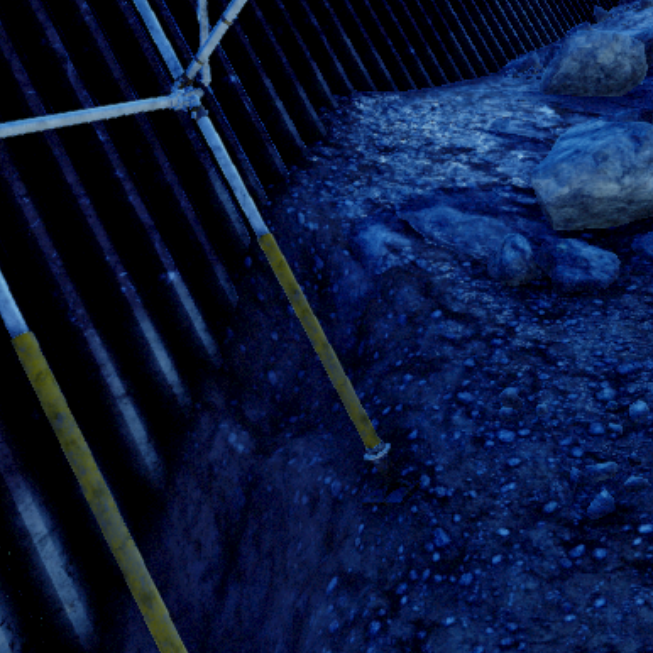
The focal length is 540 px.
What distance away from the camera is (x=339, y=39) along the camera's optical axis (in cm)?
788

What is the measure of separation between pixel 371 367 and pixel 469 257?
4.36 ft

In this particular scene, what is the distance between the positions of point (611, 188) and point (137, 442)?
428 cm

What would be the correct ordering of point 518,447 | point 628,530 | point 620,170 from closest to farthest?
point 628,530, point 518,447, point 620,170

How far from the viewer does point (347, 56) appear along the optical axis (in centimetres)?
790

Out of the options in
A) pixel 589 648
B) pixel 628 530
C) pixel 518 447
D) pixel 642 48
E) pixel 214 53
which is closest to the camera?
pixel 589 648

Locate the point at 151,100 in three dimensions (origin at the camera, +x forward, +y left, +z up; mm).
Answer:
(2969, 1039, 1343)

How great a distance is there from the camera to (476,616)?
8.35ft

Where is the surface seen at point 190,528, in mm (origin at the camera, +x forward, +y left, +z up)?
(4435, 1109, -1572)

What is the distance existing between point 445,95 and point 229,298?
4.83 meters

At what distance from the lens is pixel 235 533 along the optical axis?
4.30 m

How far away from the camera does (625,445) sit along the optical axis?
2.93 m

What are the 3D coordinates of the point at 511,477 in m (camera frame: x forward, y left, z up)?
(3.08, -0.94, -0.76)

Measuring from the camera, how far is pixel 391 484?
3379 millimetres

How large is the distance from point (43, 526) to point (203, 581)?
1.28m

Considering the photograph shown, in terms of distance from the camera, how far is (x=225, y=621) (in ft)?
13.0

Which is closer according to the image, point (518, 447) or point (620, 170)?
point (518, 447)

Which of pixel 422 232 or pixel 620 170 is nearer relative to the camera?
pixel 620 170

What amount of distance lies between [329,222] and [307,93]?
271 cm

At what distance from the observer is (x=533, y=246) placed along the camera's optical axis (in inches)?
189

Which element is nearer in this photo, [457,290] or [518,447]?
[518,447]

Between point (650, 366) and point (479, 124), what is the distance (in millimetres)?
4482

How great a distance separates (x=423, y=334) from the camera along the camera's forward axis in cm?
435
